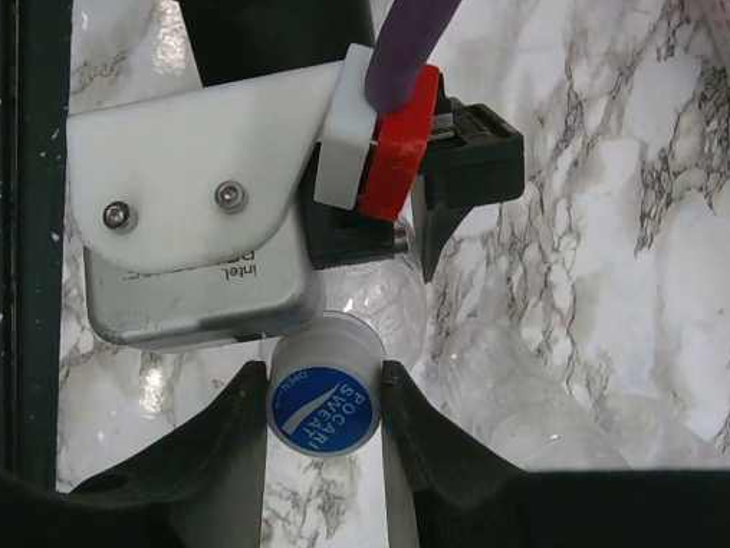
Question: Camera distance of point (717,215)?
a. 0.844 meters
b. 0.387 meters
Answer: b.

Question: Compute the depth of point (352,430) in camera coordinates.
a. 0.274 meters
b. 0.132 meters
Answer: b.

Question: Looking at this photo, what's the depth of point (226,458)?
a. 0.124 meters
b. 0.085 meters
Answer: b.

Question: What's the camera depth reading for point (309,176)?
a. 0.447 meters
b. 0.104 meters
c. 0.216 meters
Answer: b.

